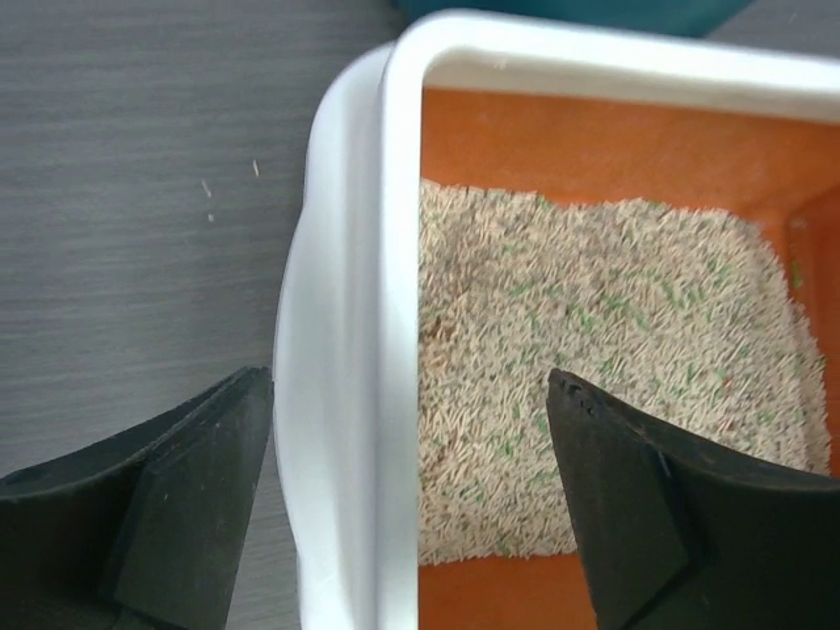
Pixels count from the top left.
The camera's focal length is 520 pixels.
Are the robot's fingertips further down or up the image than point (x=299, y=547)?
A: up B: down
A
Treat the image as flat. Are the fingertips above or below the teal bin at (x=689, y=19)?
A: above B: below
B
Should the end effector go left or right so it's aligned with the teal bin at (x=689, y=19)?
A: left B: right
B
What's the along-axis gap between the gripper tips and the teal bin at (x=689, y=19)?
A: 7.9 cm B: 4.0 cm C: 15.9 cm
C
